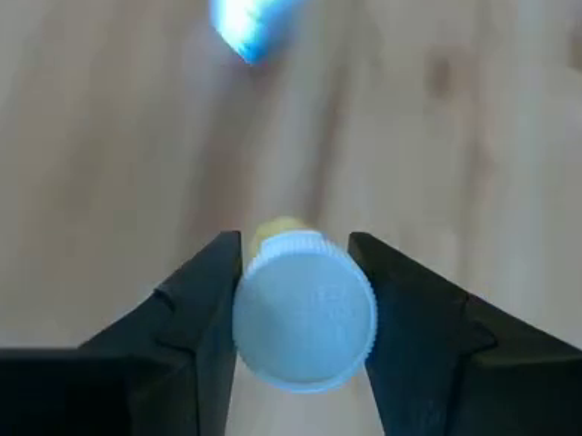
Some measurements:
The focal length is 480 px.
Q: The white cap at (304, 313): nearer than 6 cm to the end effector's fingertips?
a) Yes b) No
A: a)
